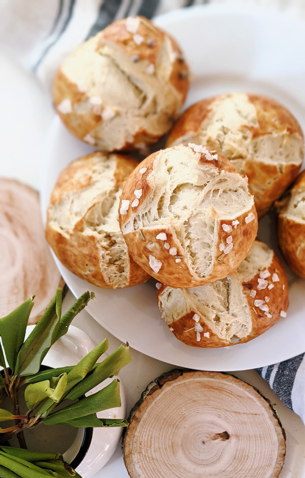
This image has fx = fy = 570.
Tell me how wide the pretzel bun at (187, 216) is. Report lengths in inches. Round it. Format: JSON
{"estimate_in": 3}
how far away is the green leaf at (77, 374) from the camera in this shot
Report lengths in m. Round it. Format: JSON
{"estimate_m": 0.34}
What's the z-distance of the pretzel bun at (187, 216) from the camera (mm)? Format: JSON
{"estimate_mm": 356}
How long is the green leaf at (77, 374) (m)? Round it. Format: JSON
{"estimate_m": 0.06}
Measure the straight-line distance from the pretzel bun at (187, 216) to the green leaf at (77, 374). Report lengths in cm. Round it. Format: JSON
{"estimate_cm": 12}
